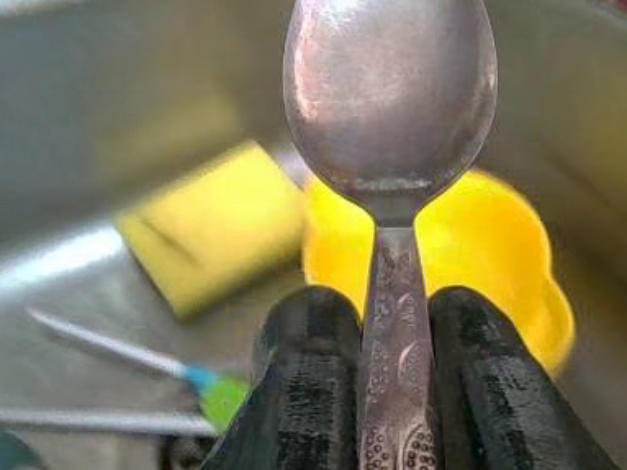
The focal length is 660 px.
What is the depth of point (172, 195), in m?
0.354
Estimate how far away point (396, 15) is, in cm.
11.3
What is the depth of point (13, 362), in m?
0.322
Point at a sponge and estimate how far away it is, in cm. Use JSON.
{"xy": [216, 226], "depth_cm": 34.0}
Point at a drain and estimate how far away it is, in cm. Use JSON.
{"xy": [169, 467], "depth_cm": 29.2}
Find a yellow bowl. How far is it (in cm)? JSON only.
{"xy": [505, 249], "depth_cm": 28.8}
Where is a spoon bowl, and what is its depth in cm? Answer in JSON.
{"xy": [387, 46], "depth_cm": 11.3}
